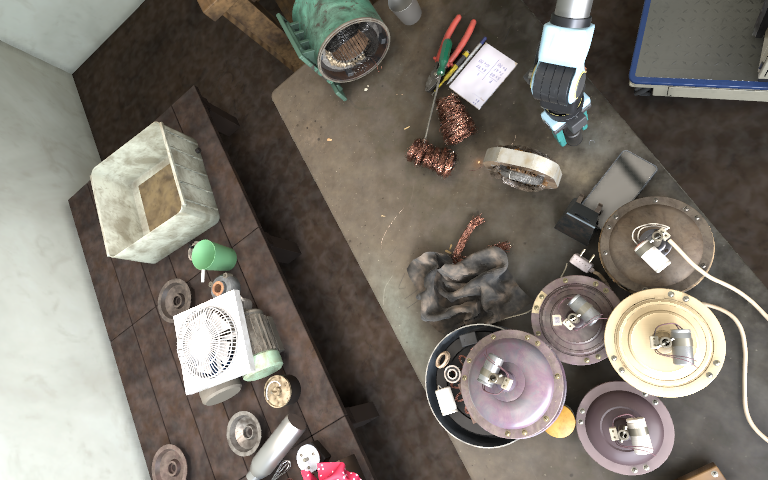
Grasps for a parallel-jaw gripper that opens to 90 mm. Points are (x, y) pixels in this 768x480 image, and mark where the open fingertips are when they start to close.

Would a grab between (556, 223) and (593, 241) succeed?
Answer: No

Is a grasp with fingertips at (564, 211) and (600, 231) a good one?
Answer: Yes

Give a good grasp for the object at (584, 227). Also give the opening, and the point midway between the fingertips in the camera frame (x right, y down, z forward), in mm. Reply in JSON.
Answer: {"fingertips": [[565, 208], [600, 231]], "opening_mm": 80, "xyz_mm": [390, -39, 1020]}

